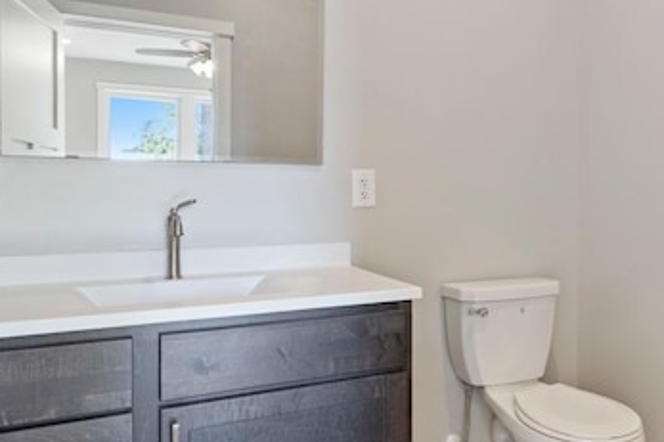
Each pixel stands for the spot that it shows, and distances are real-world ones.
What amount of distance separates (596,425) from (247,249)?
115cm

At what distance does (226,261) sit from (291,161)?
367mm

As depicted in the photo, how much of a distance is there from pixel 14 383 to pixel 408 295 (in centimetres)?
80

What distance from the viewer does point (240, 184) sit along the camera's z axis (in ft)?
5.99

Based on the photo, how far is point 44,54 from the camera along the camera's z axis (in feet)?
5.57

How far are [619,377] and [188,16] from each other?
1.95 metres

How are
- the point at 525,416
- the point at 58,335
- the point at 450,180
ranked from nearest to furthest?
the point at 58,335 → the point at 525,416 → the point at 450,180

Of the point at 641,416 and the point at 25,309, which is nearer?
the point at 25,309

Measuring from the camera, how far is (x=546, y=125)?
2.15 m

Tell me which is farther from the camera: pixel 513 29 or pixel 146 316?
pixel 513 29

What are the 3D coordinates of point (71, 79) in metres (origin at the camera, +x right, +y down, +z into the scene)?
(-0.69, -0.39, 1.71)

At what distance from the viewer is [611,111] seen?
204 cm

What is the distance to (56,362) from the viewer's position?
3.87 ft

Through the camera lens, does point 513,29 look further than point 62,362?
Yes

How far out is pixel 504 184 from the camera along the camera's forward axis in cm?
210

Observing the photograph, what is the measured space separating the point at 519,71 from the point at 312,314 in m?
1.35

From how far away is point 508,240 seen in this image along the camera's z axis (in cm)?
212

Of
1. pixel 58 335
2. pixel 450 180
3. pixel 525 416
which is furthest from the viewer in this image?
pixel 450 180

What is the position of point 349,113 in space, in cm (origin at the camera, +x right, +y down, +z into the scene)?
(7, -36, 191)

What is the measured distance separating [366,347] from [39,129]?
3.45ft

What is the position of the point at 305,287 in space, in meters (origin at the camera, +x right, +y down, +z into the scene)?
(-0.06, 0.17, 1.48)

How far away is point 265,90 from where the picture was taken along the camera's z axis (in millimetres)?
1858

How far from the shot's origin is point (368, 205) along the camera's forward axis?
76.2 inches
